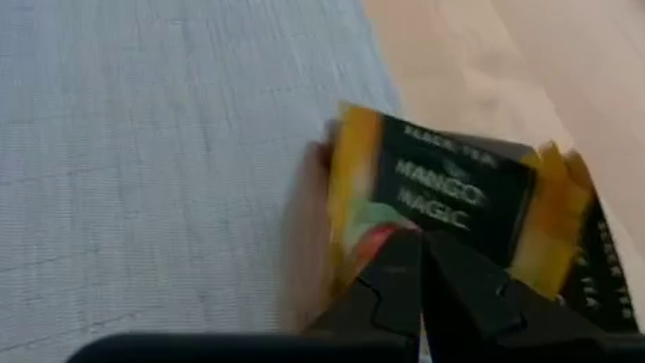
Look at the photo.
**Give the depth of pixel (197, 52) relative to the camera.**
20.6 centimeters

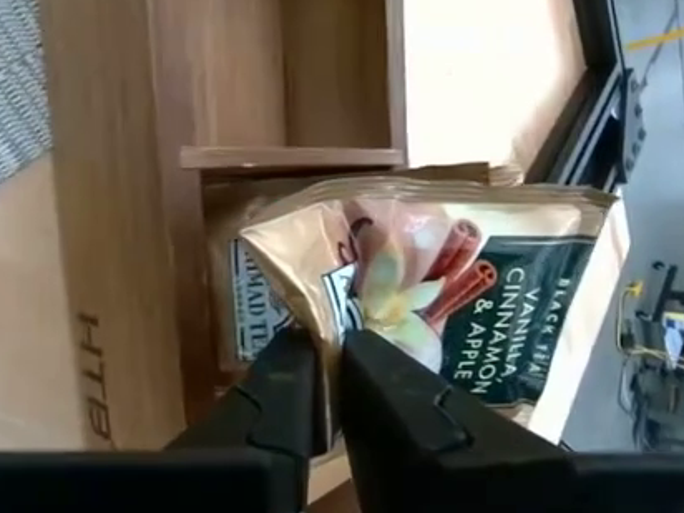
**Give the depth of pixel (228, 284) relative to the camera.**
10.7 centimeters

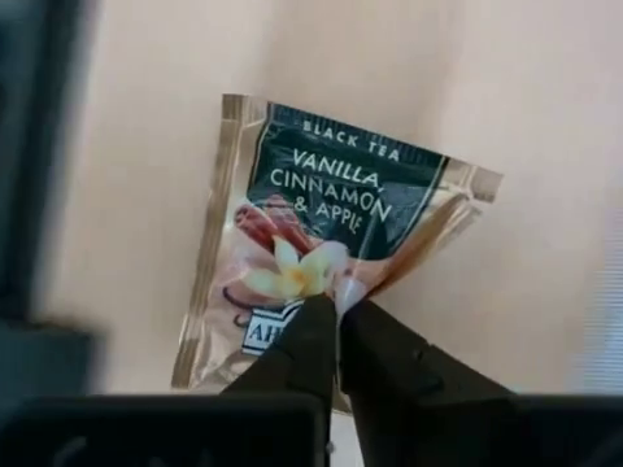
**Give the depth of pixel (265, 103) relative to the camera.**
10.3 centimeters

